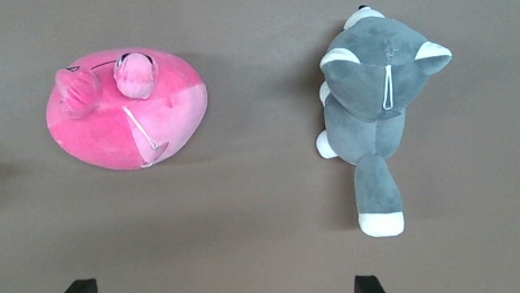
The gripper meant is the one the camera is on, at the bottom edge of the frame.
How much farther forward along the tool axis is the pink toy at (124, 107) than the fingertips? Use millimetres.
Roughly 298 mm.

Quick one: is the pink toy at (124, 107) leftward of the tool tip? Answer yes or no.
Yes.

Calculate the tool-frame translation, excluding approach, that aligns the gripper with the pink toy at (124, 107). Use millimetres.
Left: 123 mm, up: 46 mm.

